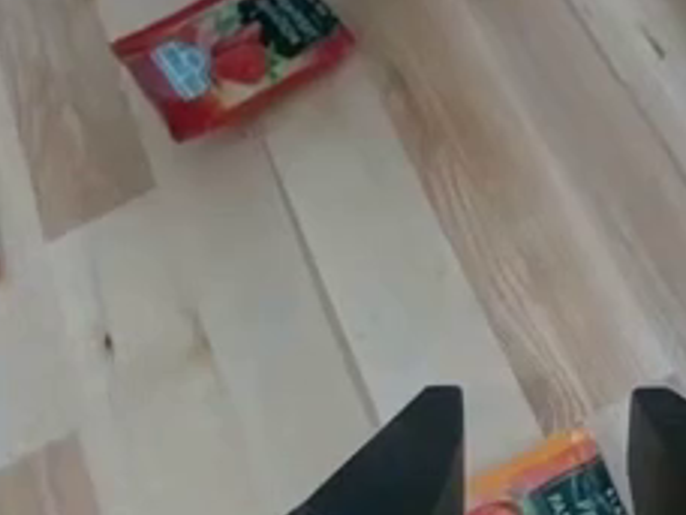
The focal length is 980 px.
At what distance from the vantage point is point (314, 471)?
30.5 cm

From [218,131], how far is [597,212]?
144 mm

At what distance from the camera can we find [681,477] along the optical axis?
0.274 ft

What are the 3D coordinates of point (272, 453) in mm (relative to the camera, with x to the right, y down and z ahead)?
(-21, 61, 312)

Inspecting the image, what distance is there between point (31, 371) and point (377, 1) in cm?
18.2

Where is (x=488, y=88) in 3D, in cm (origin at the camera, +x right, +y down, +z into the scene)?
(5.2, -5.9, 34.0)

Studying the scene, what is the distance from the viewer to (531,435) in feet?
0.945

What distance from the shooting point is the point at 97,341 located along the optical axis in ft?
1.142

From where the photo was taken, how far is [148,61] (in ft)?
1.270

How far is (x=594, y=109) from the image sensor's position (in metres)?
0.324

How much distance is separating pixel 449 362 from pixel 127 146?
154 mm

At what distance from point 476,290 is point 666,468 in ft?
0.735

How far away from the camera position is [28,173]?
388 millimetres

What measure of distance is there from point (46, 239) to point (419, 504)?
319 millimetres

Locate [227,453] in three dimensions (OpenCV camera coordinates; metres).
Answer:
(-0.035, 0.062, 0.317)

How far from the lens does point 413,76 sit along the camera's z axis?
0.351m

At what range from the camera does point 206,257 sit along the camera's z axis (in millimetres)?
348
